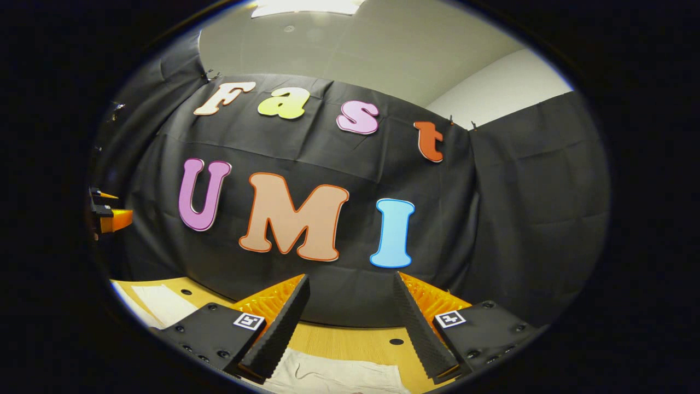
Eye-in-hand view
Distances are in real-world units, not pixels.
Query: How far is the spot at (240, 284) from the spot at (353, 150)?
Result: 778mm.
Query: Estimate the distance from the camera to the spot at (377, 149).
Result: 730mm.
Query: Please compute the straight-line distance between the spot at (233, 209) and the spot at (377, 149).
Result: 651mm.
